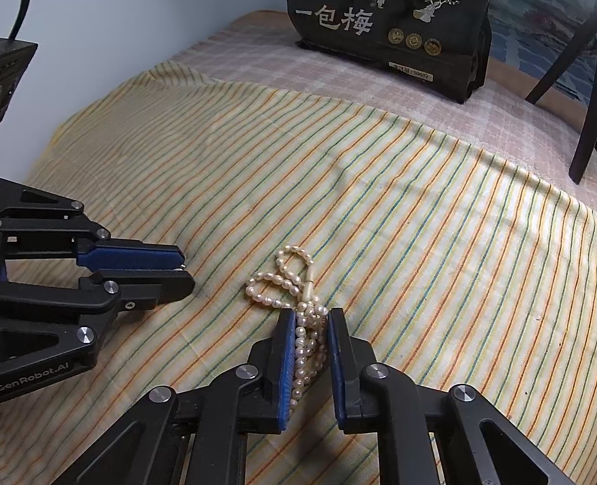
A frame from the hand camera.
please estimate depth for the spot at pixel column 418, row 50
Give it in mm. Answer in a sentence. The camera is separated from the spot at pixel column 418, row 50 by 196mm.
Please compare the spot at pixel column 260, row 143 and the spot at pixel column 471, row 352 and say which is nearer to the camera. Answer in a sentence. The nearer to the camera, of the spot at pixel column 260, row 143 and the spot at pixel column 471, row 352, is the spot at pixel column 471, row 352.
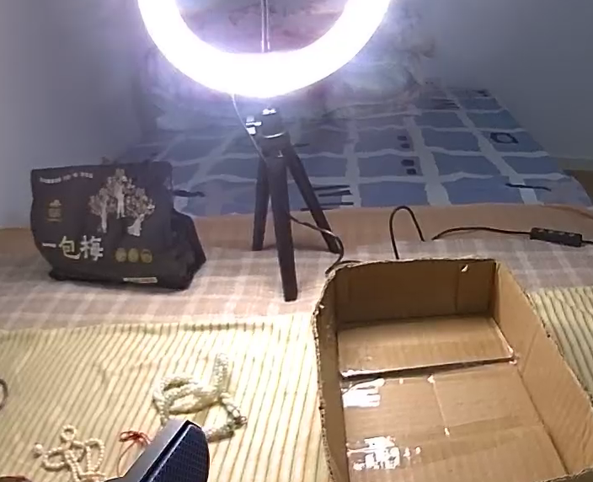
please estimate depth for the spot at pixel column 409, row 400
Give it in mm. Answer in a sentence. The camera is separated from the spot at pixel column 409, row 400 by 397mm.
Please compare the spot at pixel column 259, row 106 and the spot at pixel column 196, row 142 and say which is nearer to the camera. Answer in a sentence. The nearer to the camera, of the spot at pixel column 259, row 106 and the spot at pixel column 196, row 142, is the spot at pixel column 259, row 106.
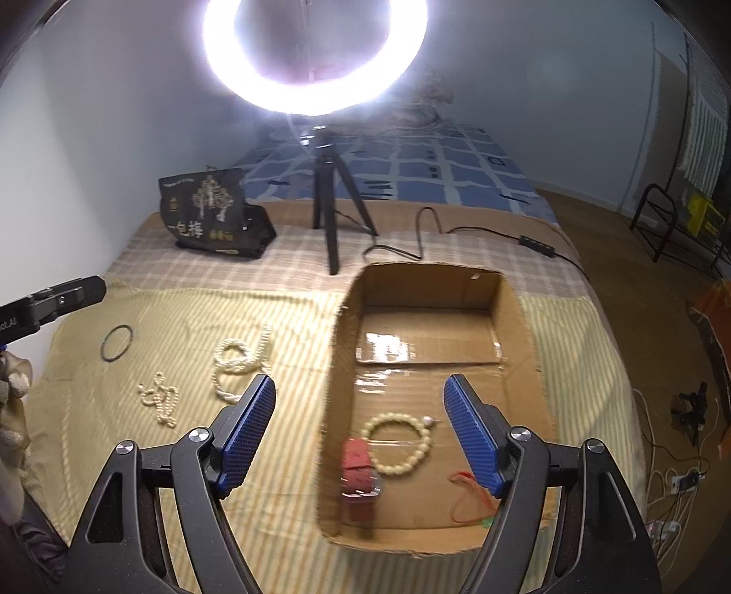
please estimate depth for the spot at pixel column 473, row 489
Give it in mm. Answer in a sentence. The camera is separated from the spot at pixel column 473, row 489 by 187mm.
Please compare the spot at pixel column 242, row 458 and the spot at pixel column 424, row 469 and say which is nearer to the camera. Answer in a sentence. The nearer to the camera, of the spot at pixel column 242, row 458 and the spot at pixel column 424, row 469, is the spot at pixel column 242, row 458.
